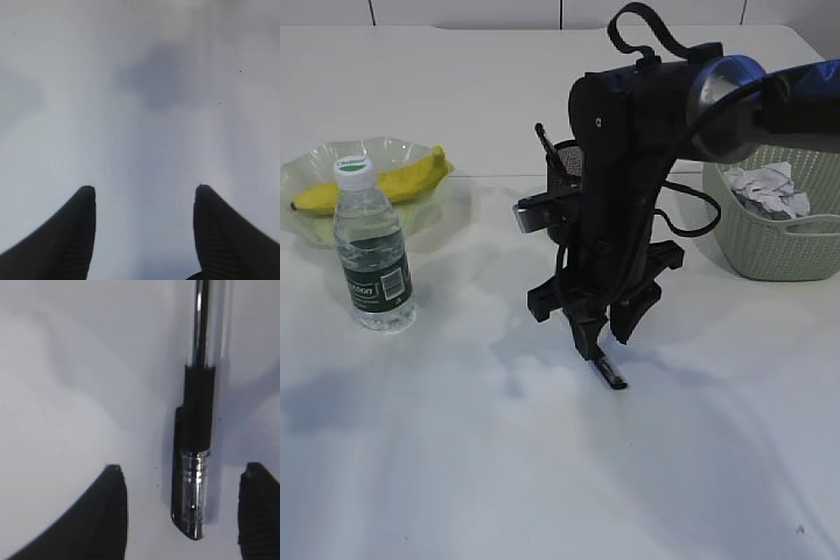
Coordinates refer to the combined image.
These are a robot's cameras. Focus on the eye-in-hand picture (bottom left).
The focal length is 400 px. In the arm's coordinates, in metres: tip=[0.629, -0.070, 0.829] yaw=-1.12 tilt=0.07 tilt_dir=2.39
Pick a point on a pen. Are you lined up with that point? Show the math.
Pen: pixel (198, 415)
Spot straight below the gripper: (184, 437)
Gap right in the image ≈ 0.005 m
Gap up in the image ≈ 0.008 m
Image right, in the arm's axes = (cos(yaw), sin(yaw)) = (cos(-1.12), sin(-1.12)) = (0.436, -0.900)
Image up, in the arm's axes = (-sin(yaw), cos(yaw)) = (0.900, 0.436)
Move = gap right * image right + gap up * image up = 0.005 * (0.436, -0.900) + 0.008 * (0.900, 0.436) = (0.009, -0.001) m
Goal = tip + move = (0.629, -0.070) + (0.009, -0.001) = (0.638, -0.071) m
Length of the move = sqrt(0.009^2 + (-0.001)^2) = 0.009 m
Lined up (within 0.02 m)? 0.009 < 0.02, so yes
